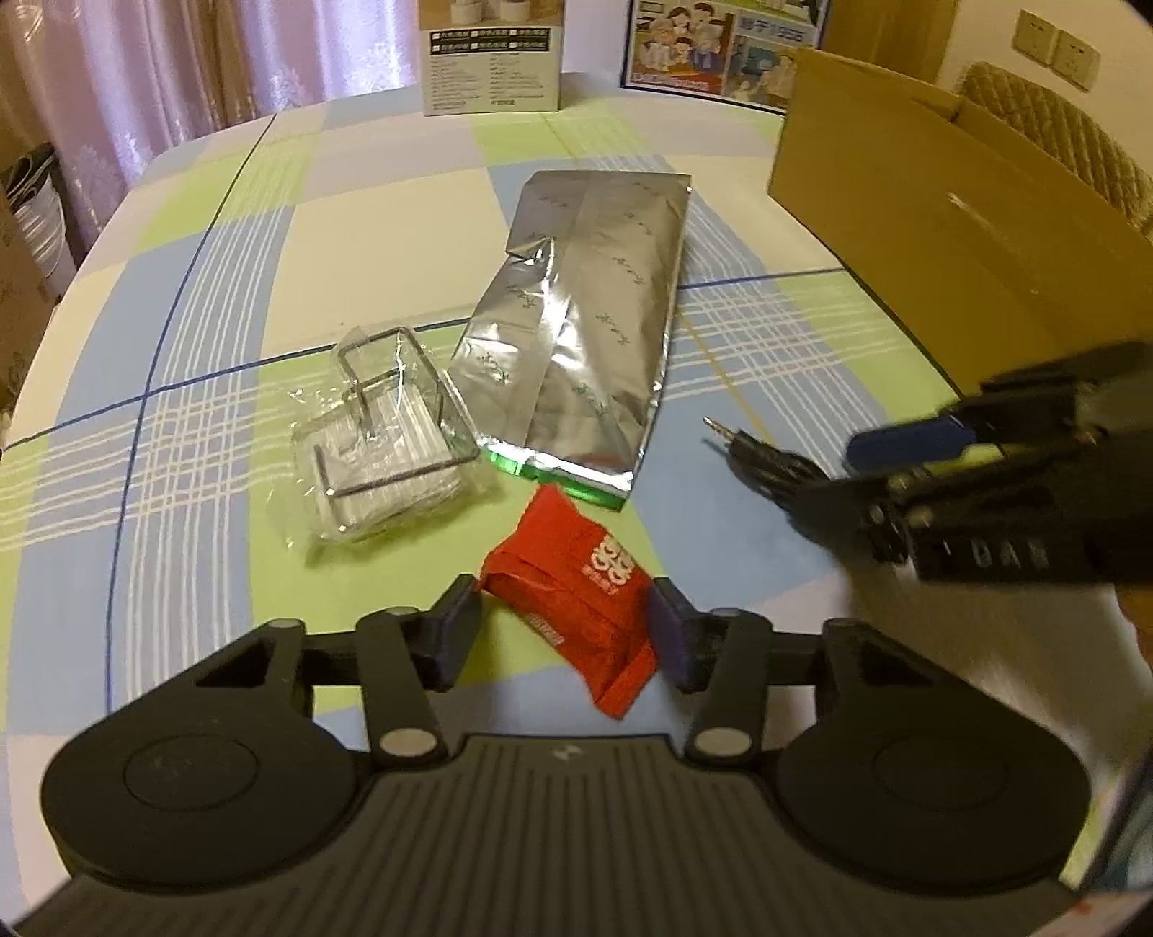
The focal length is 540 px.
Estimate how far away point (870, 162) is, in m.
0.25
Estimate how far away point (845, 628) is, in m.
0.09
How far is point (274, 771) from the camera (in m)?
0.05
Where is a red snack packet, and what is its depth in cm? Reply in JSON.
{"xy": [577, 613], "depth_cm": 14.4}
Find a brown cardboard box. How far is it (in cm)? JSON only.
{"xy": [937, 217], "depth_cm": 22.1}
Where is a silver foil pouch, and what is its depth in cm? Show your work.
Pixel: (584, 332)
Opposite edges: (486, 290), (666, 348)
Apparent size = sqrt((666 - 486)^2 + (348 - 290)^2) = 189 px
Real size: about 7.7 cm
Distance from the camera = focal length * real size / apparent size = 540 * 7.7 / 189 = 22.0 cm
